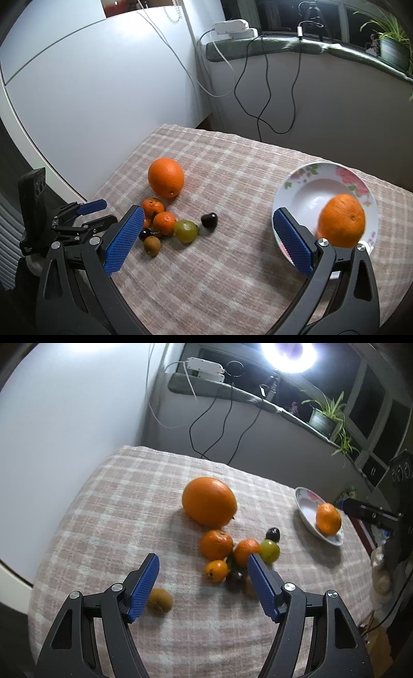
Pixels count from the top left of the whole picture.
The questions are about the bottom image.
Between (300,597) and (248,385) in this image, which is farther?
(248,385)

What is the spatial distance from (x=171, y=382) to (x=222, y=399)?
0.639ft

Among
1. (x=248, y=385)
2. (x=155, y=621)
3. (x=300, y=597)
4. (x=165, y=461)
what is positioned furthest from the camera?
(x=248, y=385)

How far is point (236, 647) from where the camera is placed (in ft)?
0.391

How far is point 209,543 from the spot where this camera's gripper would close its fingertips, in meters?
0.048

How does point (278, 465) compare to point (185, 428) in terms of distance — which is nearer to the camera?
point (185, 428)

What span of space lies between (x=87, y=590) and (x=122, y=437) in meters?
0.376

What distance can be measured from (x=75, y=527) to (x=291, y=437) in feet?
2.490

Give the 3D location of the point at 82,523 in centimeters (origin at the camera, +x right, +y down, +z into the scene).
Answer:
(-15.9, 1.3, 16.4)

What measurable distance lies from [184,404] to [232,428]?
202 mm

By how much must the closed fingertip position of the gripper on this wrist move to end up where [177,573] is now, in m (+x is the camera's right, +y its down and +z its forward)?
(-0.029, 0.031, 0.034)

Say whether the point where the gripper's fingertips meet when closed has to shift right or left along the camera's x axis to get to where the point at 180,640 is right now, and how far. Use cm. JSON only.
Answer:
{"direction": "left", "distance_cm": 2.1}

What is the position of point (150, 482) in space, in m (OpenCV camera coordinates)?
(-0.088, -0.054, 0.254)

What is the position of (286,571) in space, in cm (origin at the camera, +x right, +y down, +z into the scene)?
(12.6, 8.7, 20.5)

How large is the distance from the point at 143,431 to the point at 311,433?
28.01 inches

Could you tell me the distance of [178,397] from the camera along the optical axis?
44.8 centimetres

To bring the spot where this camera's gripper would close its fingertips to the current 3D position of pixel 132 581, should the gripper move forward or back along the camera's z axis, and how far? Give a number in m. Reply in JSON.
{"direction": "back", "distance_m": 0.051}

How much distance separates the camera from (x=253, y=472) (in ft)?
2.264

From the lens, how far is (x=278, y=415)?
0.486 meters

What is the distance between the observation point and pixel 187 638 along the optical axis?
11.8 cm

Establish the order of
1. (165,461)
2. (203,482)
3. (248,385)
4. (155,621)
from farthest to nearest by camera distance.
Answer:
(248,385), (165,461), (203,482), (155,621)

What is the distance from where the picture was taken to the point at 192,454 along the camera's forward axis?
603 millimetres

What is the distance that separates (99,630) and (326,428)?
0.986 metres

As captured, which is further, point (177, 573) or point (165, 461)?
point (165, 461)

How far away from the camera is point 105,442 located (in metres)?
0.265

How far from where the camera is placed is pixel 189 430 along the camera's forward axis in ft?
1.746

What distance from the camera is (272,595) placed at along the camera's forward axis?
0.068 metres
